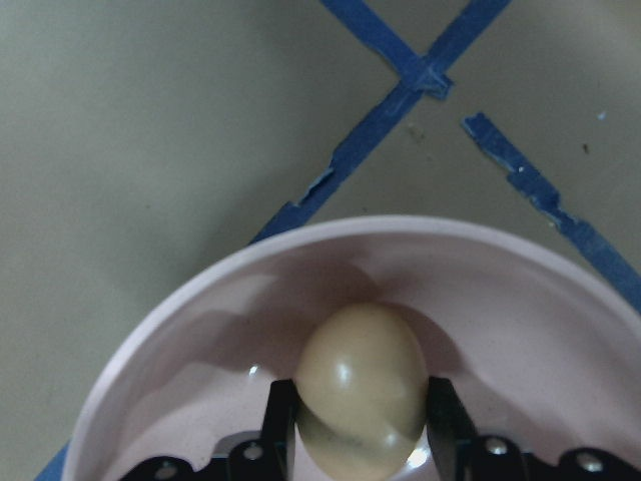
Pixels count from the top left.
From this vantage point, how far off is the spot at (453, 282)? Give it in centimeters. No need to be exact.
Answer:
17 centimeters
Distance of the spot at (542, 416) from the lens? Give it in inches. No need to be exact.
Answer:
7 inches
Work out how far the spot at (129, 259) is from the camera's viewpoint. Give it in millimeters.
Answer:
185 millimeters
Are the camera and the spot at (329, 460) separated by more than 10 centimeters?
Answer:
Yes
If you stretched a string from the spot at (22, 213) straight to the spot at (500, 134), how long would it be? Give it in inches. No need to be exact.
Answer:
7 inches
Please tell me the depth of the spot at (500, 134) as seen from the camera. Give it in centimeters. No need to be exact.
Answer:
18 centimeters
